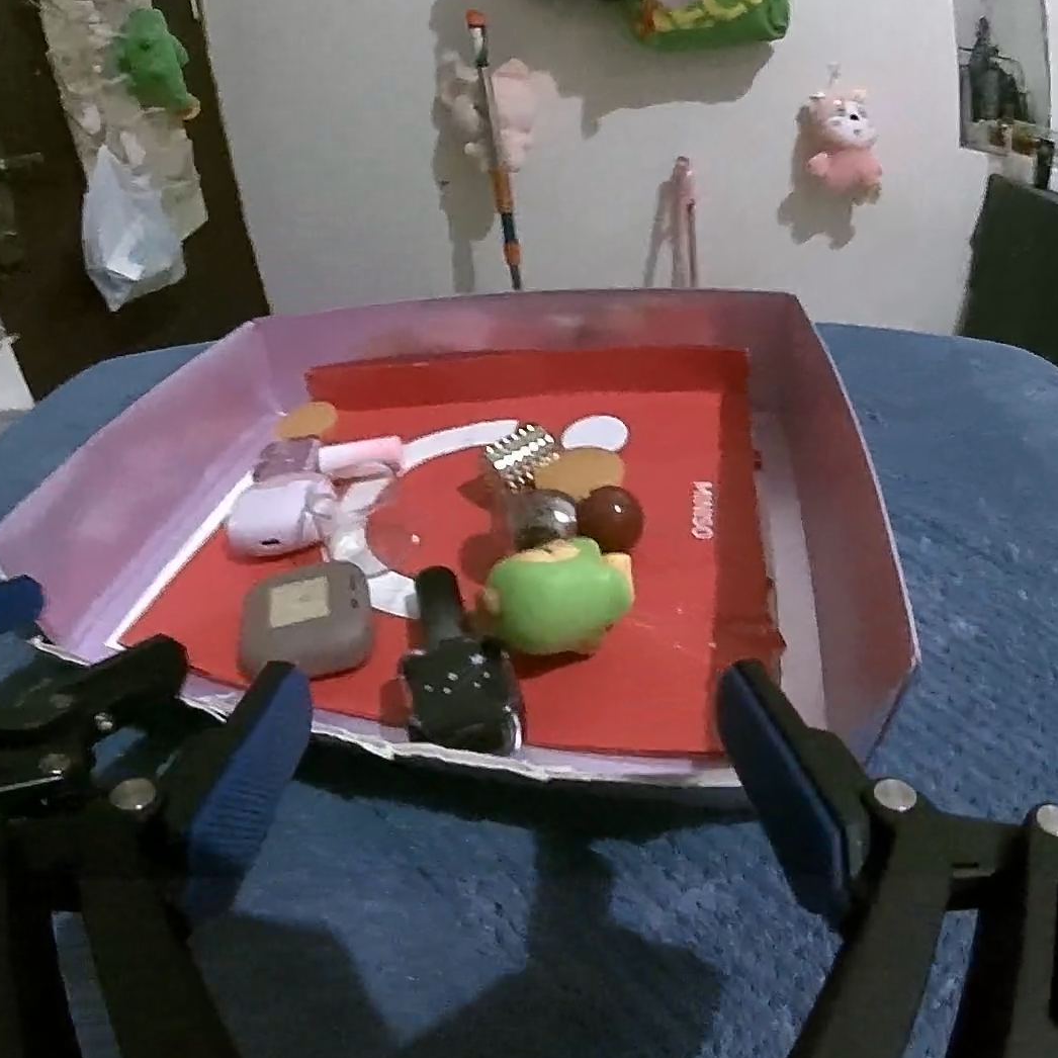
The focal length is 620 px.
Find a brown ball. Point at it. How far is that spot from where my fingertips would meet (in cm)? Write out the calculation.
Where the fingertips would meet: at (516, 674), depth ≈ 12.9 cm
Brown ball: at (608, 516), depth ≈ 22.0 cm
Forward = object depth − fingertip depth = 22.0 − 12.9 = 9.1 cm
Right of the fingertips ≈ 3.4 cm
Down from the fingertips ≈ -3.2 cm
Distance = √(forward² + right² + down²) = √(9.1² + 3.4² + (-3.2)²) = 10.2 cm
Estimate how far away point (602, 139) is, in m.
1.167
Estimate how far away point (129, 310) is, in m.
1.002
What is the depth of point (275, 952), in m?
0.129
